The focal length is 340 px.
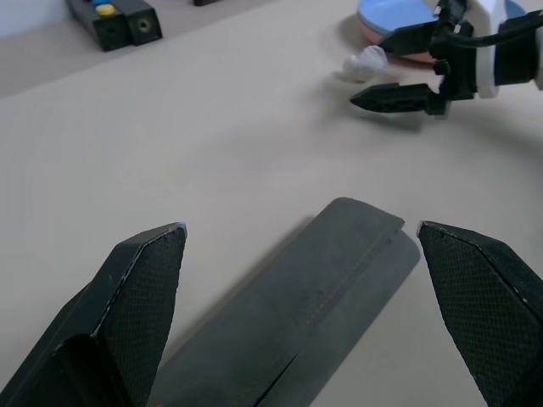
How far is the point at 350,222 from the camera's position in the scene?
0.191 meters

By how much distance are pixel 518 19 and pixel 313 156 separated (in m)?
0.178

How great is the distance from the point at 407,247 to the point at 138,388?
162mm

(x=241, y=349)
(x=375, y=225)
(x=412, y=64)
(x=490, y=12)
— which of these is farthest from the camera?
(x=412, y=64)

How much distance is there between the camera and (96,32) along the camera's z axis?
427 millimetres

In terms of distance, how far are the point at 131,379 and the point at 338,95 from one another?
0.327m

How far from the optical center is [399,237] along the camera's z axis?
0.187m

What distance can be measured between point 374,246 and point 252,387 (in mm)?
93

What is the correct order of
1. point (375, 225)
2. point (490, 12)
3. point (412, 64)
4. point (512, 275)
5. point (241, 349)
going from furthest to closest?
point (412, 64), point (490, 12), point (375, 225), point (241, 349), point (512, 275)

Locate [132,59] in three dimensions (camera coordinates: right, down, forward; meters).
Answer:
(-0.176, -0.186, 0.421)

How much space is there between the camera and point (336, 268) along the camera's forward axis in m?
0.172

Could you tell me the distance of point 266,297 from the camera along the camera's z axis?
0.164 m

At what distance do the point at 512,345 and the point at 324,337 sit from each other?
0.325ft

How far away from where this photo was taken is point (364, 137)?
0.295m

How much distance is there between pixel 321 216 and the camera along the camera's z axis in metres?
0.198

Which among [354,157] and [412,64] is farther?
[412,64]

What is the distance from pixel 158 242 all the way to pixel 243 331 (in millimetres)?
87

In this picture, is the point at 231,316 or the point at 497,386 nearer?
the point at 497,386

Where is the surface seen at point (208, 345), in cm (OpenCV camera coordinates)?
(-2.8, 6.3, 14.9)

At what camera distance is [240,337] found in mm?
151

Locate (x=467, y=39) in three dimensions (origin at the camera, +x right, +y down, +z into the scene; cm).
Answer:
(14.1, -12.0, 23.6)

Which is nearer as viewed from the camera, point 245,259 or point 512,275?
point 512,275

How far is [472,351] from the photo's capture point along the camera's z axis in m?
0.076
